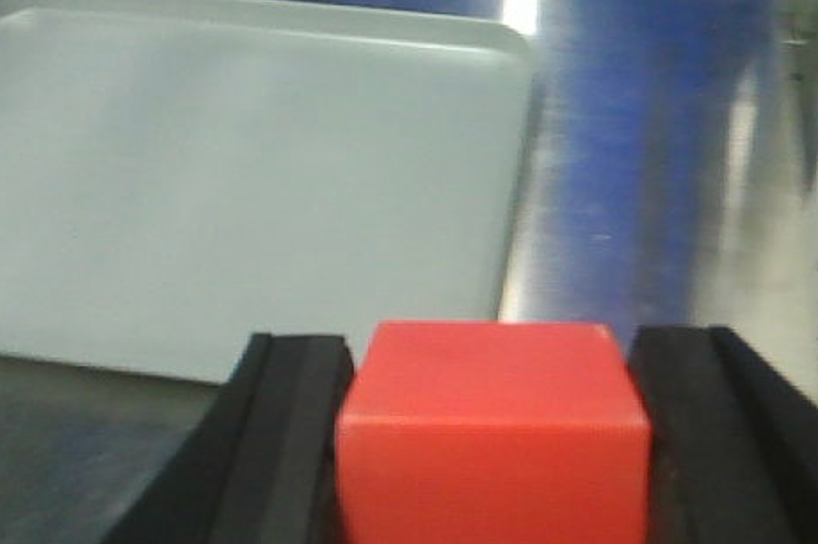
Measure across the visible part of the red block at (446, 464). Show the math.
Real span ≈ 3.2 cm
Edge pixels: (336, 464), (649, 464)
Span in pixels = 649 − 336 = 313 px
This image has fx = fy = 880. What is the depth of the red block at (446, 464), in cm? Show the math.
Distance = focal length × real span / span in pixels = 880 × 3.2 / 313 = 9.0 cm
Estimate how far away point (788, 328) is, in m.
0.362
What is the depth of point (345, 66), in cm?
47.5
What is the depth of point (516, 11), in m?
0.517
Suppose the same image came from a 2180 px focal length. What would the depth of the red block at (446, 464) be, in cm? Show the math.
Distance = focal length × real span / span in pixels = 2180 × 3.2 / 313 = 22.3 cm
